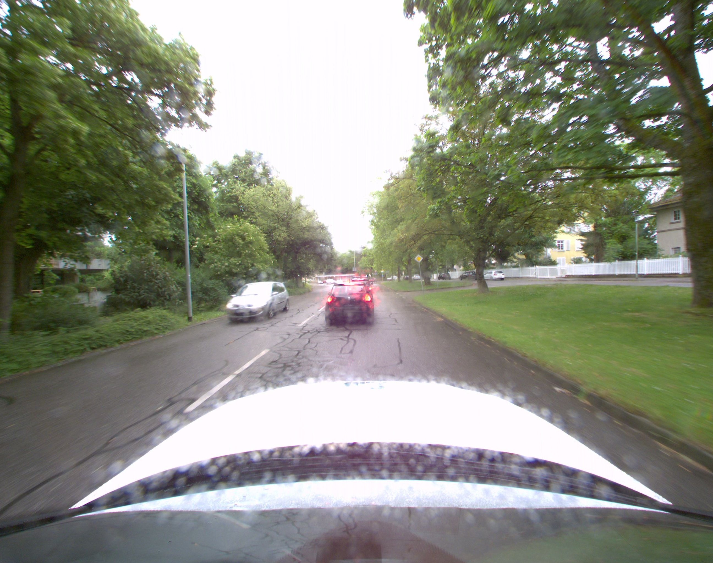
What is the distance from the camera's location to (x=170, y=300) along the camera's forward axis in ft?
37.5

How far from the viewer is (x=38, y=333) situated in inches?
242

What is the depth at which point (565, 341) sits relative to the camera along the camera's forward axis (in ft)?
17.7

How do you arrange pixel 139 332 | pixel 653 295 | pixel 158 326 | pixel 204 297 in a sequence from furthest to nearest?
pixel 204 297, pixel 653 295, pixel 158 326, pixel 139 332

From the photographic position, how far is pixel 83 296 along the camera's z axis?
8096 mm

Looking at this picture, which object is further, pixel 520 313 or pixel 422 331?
pixel 520 313

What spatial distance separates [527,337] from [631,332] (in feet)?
6.95

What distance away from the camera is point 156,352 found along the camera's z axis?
20.9 ft

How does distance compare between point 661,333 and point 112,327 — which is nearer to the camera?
point 661,333

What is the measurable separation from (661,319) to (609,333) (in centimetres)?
174

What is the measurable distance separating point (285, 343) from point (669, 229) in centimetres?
3976

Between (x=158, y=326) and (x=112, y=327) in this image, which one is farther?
(x=158, y=326)

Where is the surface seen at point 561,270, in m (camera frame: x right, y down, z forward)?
(24.33, -1.14, 32.48)

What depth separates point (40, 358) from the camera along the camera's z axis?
5.59 meters

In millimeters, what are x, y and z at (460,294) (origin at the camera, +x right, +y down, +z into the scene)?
(7065, 984, 18990)

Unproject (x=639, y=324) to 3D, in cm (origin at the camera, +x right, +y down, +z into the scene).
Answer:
(628, 100, 602)

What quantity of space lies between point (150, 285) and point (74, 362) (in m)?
5.41

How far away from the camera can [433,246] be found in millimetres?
28344

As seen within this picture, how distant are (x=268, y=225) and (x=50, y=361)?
886 inches

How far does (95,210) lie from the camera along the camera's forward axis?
10.5m

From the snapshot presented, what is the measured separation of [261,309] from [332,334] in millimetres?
5344

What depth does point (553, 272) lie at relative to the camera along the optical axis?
112ft

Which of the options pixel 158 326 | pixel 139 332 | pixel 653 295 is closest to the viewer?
pixel 139 332
